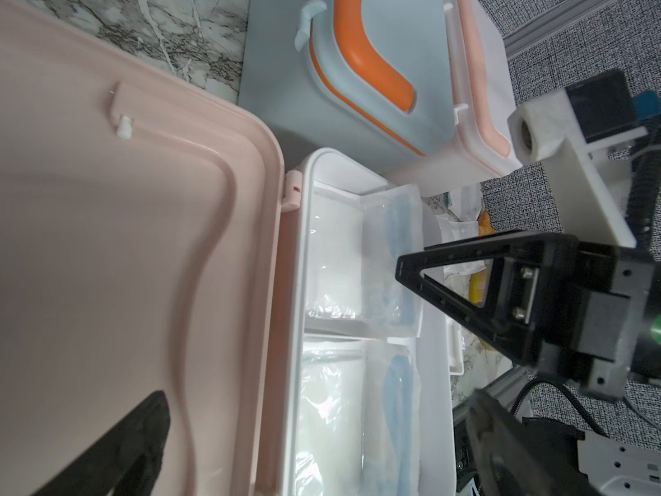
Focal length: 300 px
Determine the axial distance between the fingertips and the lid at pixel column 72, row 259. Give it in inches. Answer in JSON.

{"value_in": 2}

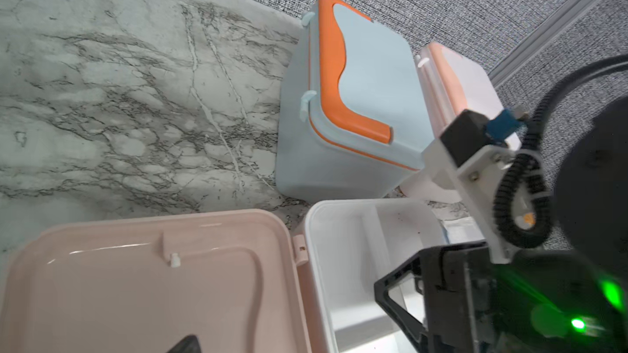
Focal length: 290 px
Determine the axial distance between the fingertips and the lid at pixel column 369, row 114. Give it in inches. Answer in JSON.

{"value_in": 9}

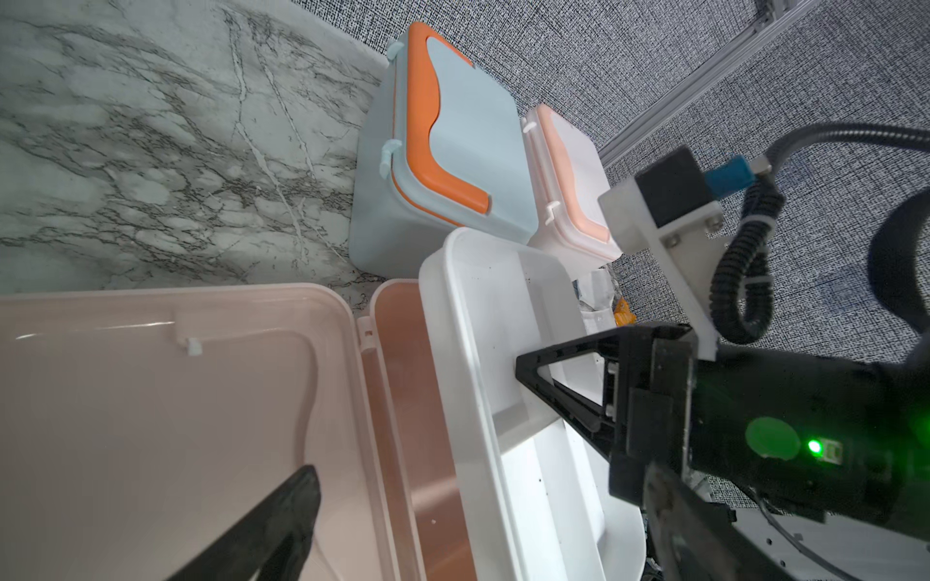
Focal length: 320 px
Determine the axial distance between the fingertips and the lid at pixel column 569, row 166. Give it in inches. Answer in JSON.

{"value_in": 16}

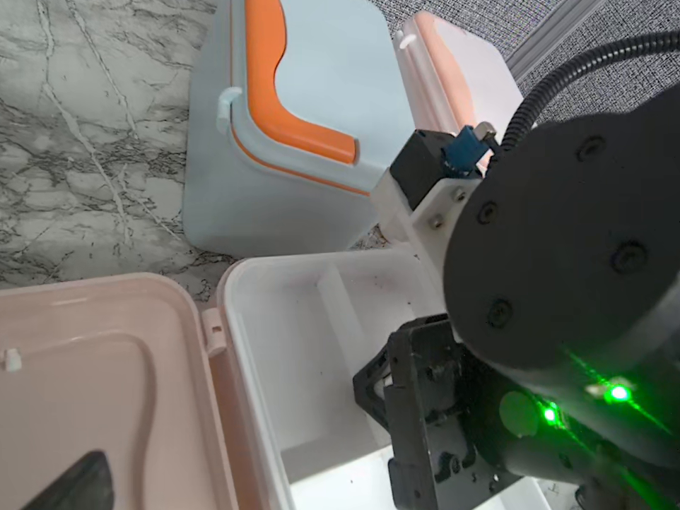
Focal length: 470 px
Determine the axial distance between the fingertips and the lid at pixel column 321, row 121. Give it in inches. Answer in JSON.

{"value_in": 10}

